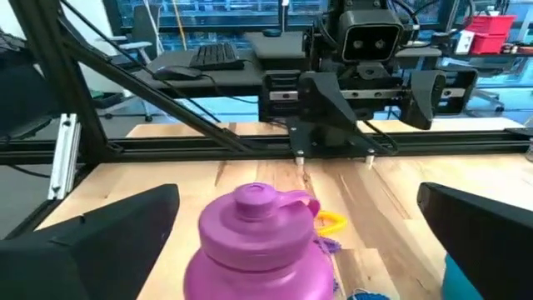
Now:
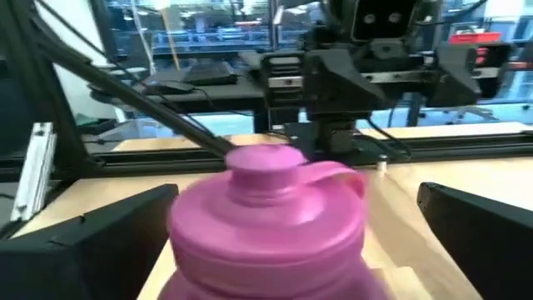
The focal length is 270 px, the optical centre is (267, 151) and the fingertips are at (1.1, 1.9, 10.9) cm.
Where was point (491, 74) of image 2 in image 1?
[459, 94]
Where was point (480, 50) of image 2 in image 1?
[451, 73]
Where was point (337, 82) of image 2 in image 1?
[326, 101]
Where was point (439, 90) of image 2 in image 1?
[409, 109]
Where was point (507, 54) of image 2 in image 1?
[473, 78]
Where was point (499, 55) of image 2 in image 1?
[465, 79]
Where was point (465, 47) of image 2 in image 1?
[434, 73]
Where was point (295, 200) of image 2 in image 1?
[272, 217]
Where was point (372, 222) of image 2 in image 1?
[351, 209]
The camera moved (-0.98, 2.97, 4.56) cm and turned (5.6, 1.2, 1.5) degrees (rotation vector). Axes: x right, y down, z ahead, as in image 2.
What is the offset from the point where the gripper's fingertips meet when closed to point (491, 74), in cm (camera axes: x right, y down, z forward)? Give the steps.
In image 1: (459, 94)
Lens distortion: small
Corrected for the turn = (459, 94) rotated by (-5.6, -1.2, -1.5) degrees = (446, 117)
Disparity in x = 446 - 491 = -45 px
Pixels from centre = 446 - 267 = 179 px
Depth = (focal length × move right - pixels from centre × move ahead) / disparity = (270 × (-0.98) - 179 × 4.56) / (-45) = (-264.6 - 816.24) / (-45) = -1080.84 / (-45) = 24.0 cm
Right of the camera ≈ 20.2 cm
Down from the camera ≈ -6.9 cm
From the fingertips = (right, down, depth) - fingertips = (20.2, -6.9, 24.0) - (1.1, 1.9, 10.9) = (19.1, -8.8, 13.1) cm
If I closed now, would that point be between the fingertips? no
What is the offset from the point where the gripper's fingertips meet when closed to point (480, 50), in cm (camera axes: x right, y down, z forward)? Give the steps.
In image 1: (451, 73)
Lens distortion: small
Corrected for the turn = (451, 73) rotated by (-5.6, -1.2, -1.5) degrees = (437, 97)
Disparity in y = 97 - 50 = 47 px
Pixels from centre = 97 - 151 = -54 px
Depth = (focal length × move down - pixels from centre × move ahead) / disparity = (270 × 2.97 - (-54) × 4.56) / 47 = (801.9 - (-246.24)) / 47 = 1048.14 / 47 = 22.3 cm
Right of the camera ≈ 17.8 cm
Down from the camera ≈ -8.5 cm
From the fingertips = (right, down, depth) - fingertips = (17.8, -8.5, 22.3) - (1.1, 1.9, 10.9) = (16.7, -10.4, 11.4) cm
If I closed now, would that point be between the fingertips? no
